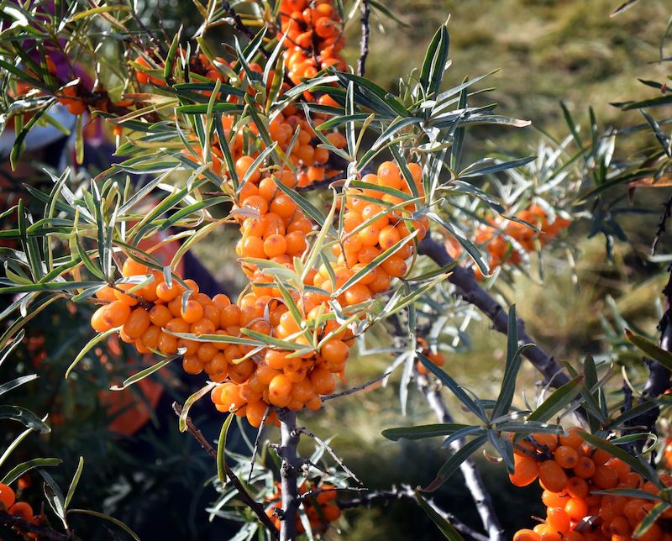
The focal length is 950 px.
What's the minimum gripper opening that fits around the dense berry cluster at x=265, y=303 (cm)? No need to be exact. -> 10
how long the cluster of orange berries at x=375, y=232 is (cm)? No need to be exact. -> 5
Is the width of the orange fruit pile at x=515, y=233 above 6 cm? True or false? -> False.
